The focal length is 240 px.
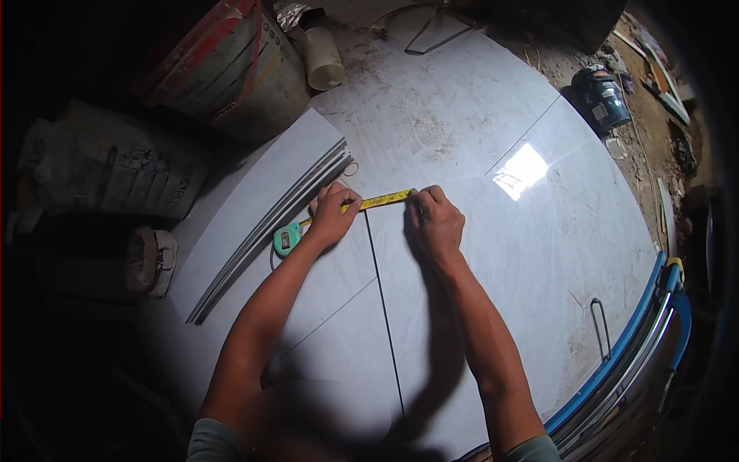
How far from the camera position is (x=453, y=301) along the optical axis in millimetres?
367

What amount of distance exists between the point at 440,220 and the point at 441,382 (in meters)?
0.340

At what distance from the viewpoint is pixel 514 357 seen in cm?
26.6

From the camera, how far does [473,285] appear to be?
350 mm

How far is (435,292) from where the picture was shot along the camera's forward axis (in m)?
0.419

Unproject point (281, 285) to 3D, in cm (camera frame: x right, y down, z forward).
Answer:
(-12.6, 5.5, 34.3)

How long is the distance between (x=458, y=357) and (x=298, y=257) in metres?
0.369

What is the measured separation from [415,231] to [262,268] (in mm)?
381

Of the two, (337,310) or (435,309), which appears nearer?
(435,309)

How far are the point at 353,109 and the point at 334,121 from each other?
0.168ft

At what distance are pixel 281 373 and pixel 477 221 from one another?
0.574m

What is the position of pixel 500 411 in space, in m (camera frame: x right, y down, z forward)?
(0.179, 0.213, 0.217)

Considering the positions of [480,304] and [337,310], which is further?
[337,310]

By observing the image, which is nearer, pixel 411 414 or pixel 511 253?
pixel 511 253

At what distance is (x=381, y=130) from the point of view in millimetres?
464

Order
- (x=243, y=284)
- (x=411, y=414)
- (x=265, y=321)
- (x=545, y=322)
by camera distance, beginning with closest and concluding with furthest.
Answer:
(x=265, y=321) < (x=545, y=322) < (x=411, y=414) < (x=243, y=284)

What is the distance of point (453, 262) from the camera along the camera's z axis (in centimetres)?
37.5

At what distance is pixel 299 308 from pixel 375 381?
0.777 feet

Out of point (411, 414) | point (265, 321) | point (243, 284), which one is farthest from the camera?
point (243, 284)

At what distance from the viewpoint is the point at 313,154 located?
381 mm

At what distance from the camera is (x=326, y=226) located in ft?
1.326

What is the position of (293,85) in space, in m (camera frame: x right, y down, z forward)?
(-0.156, -0.363, 0.419)

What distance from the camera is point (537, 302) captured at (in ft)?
1.252
